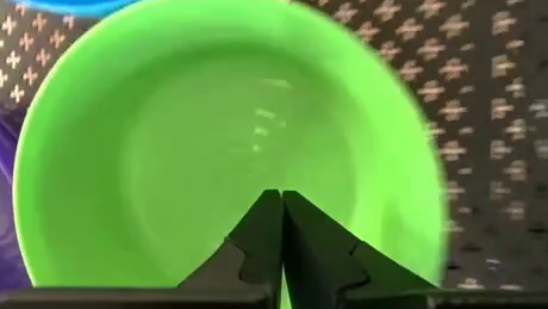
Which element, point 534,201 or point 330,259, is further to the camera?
point 534,201

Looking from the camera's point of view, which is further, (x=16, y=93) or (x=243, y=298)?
(x=16, y=93)

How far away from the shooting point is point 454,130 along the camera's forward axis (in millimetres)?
160

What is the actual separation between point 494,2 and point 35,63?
207mm

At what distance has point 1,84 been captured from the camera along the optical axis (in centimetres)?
18.5

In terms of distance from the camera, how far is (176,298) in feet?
0.112

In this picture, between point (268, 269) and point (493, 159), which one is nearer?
point (268, 269)

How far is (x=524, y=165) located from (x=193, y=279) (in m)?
0.152

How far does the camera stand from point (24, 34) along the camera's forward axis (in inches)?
7.07

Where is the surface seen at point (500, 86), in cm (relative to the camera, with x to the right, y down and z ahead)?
(9.0, -2.7, 15.7)

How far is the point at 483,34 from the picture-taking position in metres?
0.155

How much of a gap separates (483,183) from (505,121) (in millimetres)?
26

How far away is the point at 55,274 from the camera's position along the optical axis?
0.114m

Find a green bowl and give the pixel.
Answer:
(212, 130)

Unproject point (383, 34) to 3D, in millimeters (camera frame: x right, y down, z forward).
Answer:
(44, -49, 158)

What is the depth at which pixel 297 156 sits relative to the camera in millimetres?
141

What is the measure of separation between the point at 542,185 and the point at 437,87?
2.25 inches

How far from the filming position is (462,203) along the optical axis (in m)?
0.164
